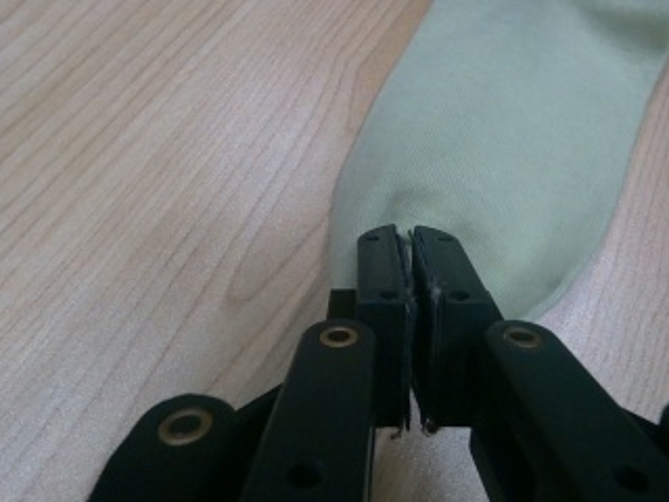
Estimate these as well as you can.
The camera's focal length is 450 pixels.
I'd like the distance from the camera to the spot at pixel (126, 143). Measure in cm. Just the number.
12.6

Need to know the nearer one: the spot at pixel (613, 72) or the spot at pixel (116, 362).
spot at pixel (116, 362)

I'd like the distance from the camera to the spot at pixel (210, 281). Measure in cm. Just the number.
11.2

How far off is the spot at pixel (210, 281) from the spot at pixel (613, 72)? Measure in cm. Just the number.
13.6

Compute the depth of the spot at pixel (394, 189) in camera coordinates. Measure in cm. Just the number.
10.3

